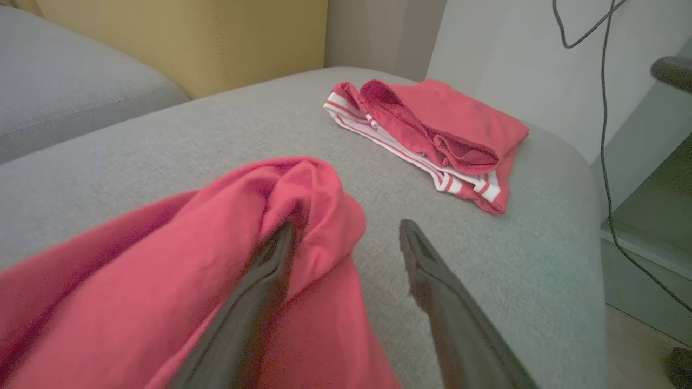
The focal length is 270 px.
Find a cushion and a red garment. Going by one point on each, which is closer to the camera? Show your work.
Cushion: pixel (522, 255), depth ≈ 20.1 cm
Red garment: pixel (447, 133), depth ≈ 22.9 cm
Depths: 20.1 < 22.9
Answer: cushion
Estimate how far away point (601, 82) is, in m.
0.56
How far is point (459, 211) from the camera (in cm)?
21.8
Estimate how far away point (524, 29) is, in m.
0.60
